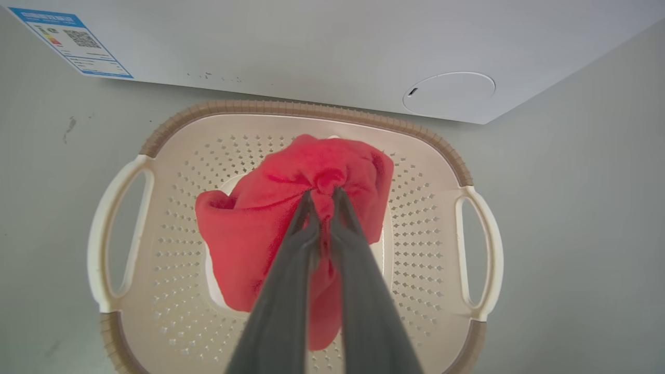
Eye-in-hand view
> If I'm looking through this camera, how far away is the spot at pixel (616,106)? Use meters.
Depth: 0.525 meters.
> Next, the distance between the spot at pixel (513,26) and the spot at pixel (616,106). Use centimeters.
roughly 54.5 centimeters
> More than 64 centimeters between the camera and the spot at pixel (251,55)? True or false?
False
